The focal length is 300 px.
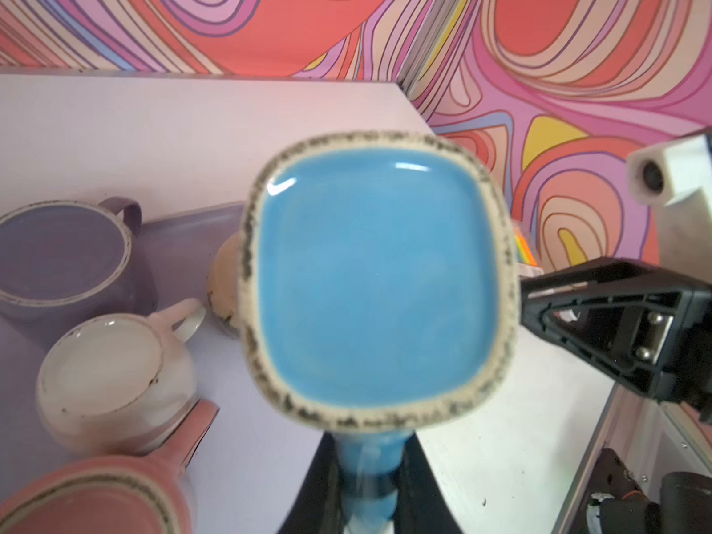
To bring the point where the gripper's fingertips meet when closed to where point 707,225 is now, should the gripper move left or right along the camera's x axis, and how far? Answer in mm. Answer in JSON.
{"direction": "right", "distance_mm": 192}

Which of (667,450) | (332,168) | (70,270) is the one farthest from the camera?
(667,450)

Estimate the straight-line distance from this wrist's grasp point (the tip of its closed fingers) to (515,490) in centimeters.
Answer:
35.8

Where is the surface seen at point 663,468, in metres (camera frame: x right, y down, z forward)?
(0.473, 0.289, 0.444)

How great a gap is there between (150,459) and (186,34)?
49.8 cm

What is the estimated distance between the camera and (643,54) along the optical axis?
1.360 ft

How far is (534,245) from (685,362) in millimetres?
491

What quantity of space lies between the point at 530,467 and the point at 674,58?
0.55 meters

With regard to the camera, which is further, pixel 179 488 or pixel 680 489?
pixel 680 489

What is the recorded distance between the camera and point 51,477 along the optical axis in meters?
0.14

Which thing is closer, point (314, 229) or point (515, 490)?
point (314, 229)

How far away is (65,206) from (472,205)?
0.879 ft

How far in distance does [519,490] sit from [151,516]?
372 mm

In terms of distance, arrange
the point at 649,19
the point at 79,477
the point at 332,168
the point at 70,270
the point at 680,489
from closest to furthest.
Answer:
the point at 332,168 → the point at 79,477 → the point at 70,270 → the point at 680,489 → the point at 649,19

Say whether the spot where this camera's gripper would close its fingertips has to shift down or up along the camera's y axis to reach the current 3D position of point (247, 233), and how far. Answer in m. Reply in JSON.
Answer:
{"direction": "up", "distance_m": 0.055}

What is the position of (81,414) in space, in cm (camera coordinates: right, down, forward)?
(-13.7, 6.9, 15.6)

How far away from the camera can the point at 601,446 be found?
418 mm

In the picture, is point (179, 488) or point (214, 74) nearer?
point (179, 488)

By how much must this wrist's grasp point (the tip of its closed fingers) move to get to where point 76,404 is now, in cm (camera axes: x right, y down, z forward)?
(-14.3, 1.5, 6.2)

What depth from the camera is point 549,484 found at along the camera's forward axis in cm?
35.9

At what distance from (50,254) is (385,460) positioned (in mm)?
241

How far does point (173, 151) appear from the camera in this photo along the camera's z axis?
36.8 cm

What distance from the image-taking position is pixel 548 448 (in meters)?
0.38

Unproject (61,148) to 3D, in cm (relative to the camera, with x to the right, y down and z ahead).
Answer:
(-30.4, -11.5, 31.8)

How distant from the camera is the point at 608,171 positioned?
1.589 feet

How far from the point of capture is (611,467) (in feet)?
1.31

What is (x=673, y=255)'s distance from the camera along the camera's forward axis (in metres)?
0.18
